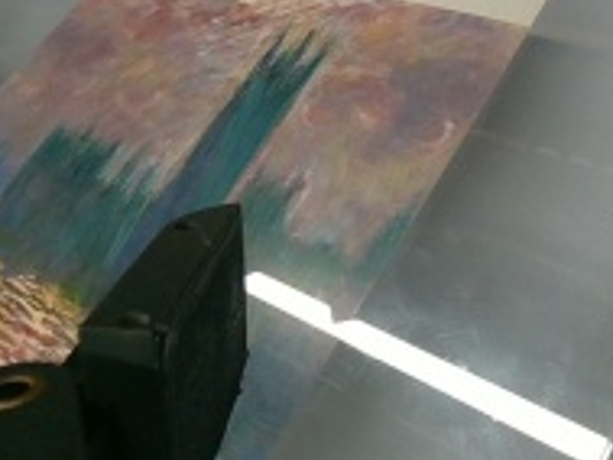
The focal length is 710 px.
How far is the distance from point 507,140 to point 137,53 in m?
0.10

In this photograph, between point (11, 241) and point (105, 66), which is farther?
point (105, 66)

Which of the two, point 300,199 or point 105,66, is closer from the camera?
point 300,199

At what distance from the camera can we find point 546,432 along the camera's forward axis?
14.3 cm

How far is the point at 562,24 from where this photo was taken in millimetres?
173

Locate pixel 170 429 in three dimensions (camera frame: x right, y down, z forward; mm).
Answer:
(-13, 19, 70)

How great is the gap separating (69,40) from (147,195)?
0.227 ft

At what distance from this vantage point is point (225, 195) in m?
0.15

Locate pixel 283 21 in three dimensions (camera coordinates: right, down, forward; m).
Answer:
(-0.005, -0.051, 0.171)

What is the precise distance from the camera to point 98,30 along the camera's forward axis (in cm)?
19.7

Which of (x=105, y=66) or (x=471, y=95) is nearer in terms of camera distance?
(x=471, y=95)

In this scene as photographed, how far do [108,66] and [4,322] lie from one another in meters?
0.07

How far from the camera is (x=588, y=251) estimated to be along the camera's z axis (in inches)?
5.95

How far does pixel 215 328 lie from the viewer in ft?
0.28

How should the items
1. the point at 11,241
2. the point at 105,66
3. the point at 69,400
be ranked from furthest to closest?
the point at 105,66 > the point at 11,241 > the point at 69,400

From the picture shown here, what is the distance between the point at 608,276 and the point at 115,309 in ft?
0.37

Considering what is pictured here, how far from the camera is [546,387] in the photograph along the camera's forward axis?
14.6 cm

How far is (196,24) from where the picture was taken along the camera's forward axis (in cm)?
18.3

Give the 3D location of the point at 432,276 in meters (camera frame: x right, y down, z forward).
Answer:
(0.030, 0.011, 0.166)

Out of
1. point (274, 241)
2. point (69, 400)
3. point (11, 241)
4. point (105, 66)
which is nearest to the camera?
point (69, 400)

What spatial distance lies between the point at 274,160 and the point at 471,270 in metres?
0.05

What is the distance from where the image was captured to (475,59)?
0.468 feet

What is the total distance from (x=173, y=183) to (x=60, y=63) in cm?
6.5
